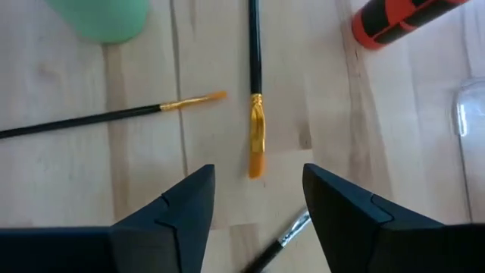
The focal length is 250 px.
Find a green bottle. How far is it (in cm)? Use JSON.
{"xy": [107, 21], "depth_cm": 13.1}
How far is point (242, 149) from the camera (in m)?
0.163
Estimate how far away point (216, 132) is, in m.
0.161
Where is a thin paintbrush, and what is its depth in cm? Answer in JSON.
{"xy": [118, 114], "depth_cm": 15.1}
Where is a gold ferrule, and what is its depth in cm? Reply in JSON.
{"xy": [258, 123], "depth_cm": 16.4}
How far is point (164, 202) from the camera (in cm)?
7.0
